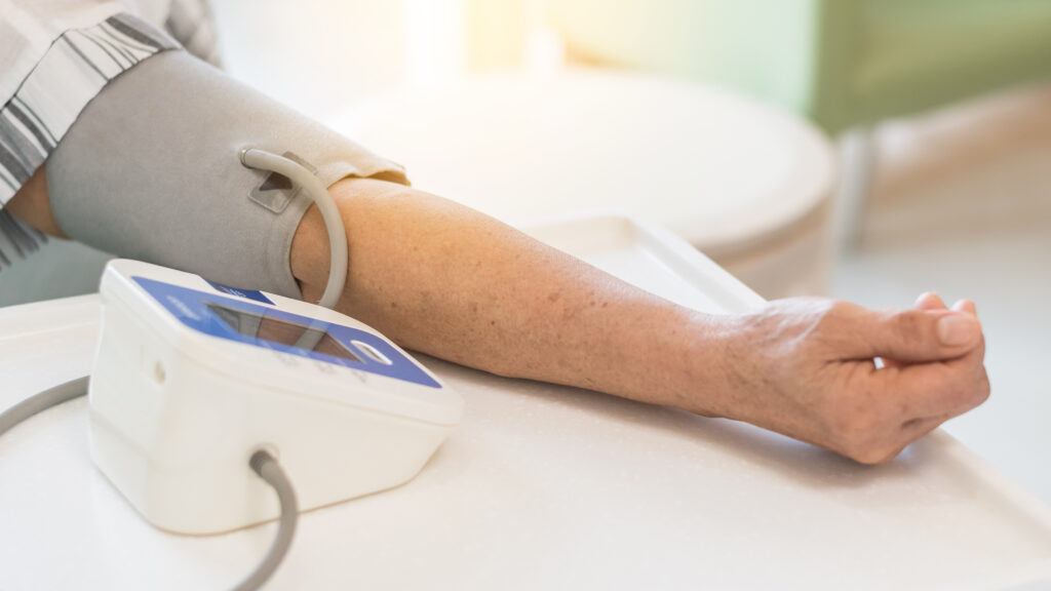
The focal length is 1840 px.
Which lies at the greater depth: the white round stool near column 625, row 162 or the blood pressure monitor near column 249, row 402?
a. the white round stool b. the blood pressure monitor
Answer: a
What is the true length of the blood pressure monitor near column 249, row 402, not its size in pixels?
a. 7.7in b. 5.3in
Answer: b
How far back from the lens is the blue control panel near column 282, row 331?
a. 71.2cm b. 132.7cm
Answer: a
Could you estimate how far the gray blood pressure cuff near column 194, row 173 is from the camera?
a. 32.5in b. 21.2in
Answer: a
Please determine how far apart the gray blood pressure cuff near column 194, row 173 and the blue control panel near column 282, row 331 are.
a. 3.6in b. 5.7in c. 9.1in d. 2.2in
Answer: b
